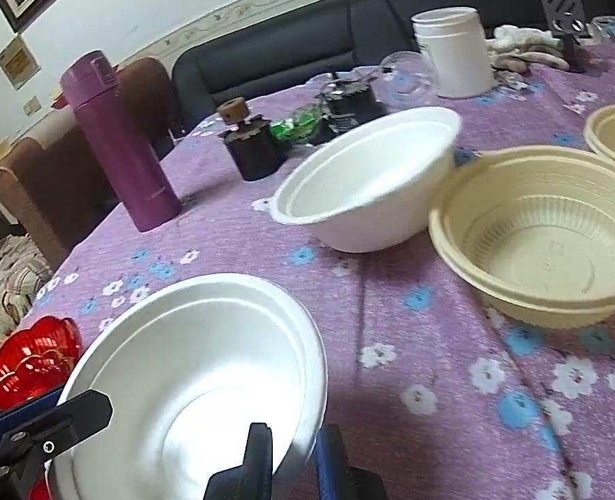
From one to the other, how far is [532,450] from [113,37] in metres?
2.349

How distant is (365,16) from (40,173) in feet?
4.152

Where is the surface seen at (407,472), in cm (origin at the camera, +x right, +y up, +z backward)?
(4.8, -10.1, -17.2)

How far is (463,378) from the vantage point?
7.85 inches

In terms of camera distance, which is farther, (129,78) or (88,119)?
(129,78)

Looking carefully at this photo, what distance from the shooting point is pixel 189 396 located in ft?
0.642

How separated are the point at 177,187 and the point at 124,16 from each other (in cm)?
177.5

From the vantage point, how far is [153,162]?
18.69 inches

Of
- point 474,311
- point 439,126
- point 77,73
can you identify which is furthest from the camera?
point 77,73

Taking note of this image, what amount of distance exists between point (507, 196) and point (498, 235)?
29 mm

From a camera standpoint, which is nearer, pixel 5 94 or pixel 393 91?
pixel 393 91

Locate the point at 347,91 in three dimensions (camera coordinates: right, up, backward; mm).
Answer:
(47, 187, -470)

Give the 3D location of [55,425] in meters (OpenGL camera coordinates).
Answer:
(-0.102, -0.067, -0.137)

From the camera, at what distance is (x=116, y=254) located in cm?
47.2

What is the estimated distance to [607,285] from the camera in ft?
0.680

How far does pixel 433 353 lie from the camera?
220mm

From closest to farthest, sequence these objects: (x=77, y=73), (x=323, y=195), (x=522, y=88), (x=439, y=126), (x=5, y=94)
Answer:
(x=439, y=126)
(x=323, y=195)
(x=77, y=73)
(x=522, y=88)
(x=5, y=94)

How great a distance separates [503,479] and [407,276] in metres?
0.149

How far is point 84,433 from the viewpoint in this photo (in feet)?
0.483

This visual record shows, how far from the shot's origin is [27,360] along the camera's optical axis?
318mm

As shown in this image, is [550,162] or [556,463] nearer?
[556,463]

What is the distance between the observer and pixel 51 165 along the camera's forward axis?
1.292 metres

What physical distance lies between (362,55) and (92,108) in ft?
3.983
